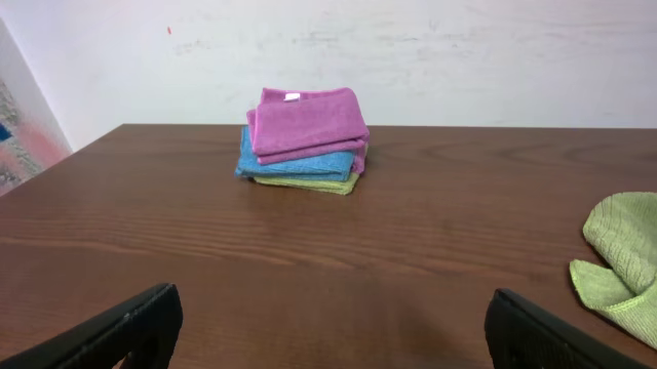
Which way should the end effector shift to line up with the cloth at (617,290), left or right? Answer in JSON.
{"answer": "right"}
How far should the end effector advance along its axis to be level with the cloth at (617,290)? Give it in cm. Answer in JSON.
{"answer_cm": 14.4}
